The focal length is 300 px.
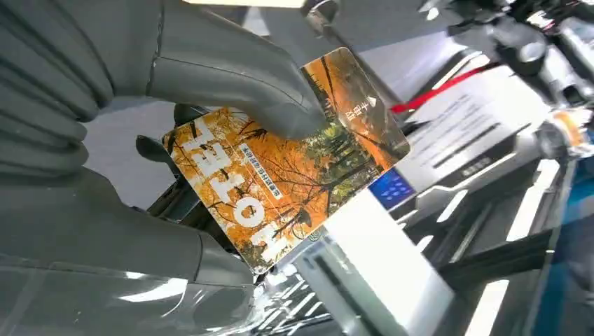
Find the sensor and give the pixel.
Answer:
(393, 187)

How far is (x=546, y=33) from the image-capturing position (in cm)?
143.8

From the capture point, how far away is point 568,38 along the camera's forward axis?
1.441 meters

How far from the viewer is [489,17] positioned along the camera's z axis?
152.1cm

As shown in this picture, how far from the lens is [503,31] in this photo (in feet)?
4.888

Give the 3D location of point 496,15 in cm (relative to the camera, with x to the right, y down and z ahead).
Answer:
(100.2, -78.1, 150.8)

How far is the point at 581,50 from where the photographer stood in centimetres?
142.0

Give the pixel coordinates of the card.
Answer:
(288,157)

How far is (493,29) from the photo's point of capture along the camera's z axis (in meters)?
1.514

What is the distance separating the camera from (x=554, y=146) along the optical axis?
13.261 ft

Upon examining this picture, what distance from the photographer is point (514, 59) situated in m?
1.575
